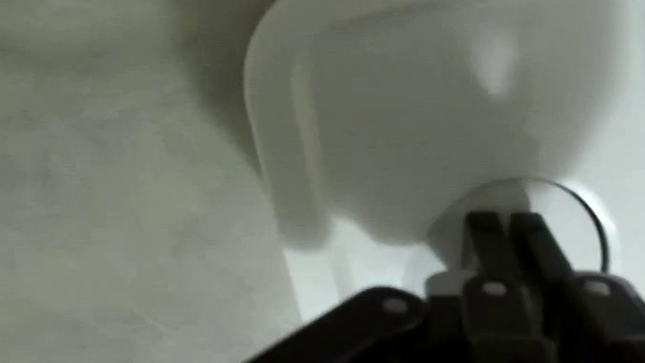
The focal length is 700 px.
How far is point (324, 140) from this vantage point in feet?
0.539

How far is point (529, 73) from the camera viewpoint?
157 millimetres

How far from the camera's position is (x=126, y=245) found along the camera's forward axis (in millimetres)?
327

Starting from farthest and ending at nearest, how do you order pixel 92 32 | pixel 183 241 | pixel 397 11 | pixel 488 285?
pixel 183 241 > pixel 92 32 > pixel 397 11 > pixel 488 285

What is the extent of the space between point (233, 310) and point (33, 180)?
0.106 meters

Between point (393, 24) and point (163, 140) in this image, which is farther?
point (163, 140)

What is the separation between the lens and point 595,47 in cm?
15.6

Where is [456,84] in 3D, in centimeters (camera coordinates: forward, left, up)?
(15.8, -3.1, 2.2)

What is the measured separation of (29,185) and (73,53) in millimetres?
61

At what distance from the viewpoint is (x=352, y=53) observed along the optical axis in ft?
0.523

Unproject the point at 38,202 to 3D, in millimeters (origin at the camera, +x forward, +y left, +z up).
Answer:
(318, 123, -9)

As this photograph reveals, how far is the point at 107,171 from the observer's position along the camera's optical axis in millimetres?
317

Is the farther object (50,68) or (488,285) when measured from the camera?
(50,68)

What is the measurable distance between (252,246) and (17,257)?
103mm

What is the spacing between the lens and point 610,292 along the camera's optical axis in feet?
0.401

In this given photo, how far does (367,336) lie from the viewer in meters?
0.110

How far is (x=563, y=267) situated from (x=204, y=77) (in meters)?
0.207

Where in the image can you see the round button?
[574, 228]
